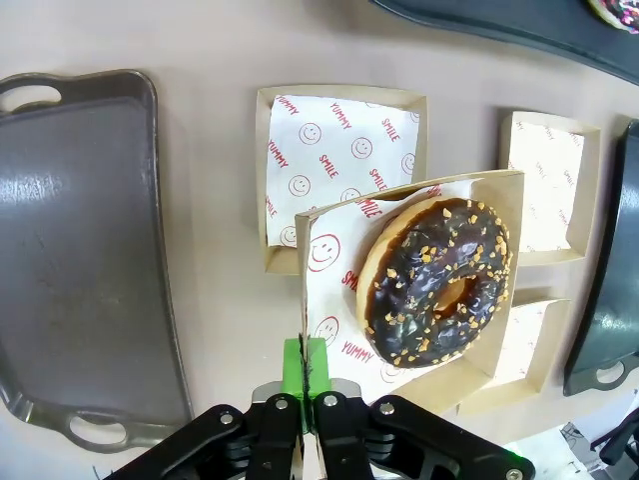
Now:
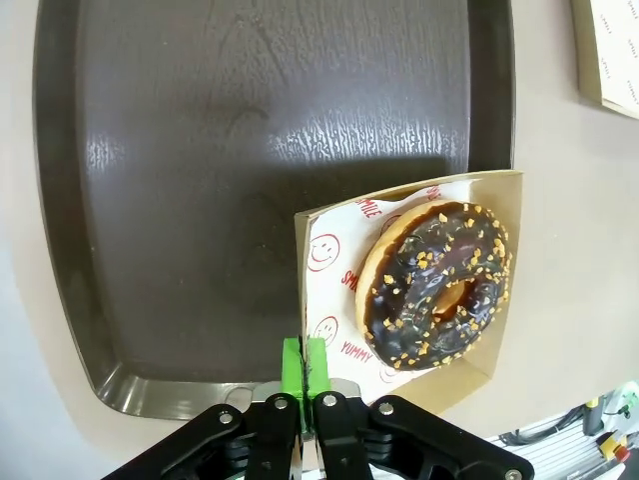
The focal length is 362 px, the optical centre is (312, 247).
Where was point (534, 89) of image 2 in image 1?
[220, 254]
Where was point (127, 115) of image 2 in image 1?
out of view
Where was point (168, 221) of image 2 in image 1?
[17, 333]
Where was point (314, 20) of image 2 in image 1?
[57, 228]
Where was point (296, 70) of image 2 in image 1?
[53, 260]
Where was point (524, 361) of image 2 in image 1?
hidden
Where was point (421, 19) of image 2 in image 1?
[117, 218]
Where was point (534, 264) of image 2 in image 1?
[246, 378]
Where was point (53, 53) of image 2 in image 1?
out of view
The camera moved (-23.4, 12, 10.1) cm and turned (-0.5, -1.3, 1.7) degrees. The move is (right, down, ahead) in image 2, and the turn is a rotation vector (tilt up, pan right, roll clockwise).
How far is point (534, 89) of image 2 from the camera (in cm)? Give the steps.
Same point in image 1: (220, 254)
Lens distortion: too large to triangulate
Depth ~ 21.1 cm
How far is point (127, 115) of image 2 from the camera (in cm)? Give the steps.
Same point in image 1: out of view, so can't triangulate
Depth ~ 18.7 cm
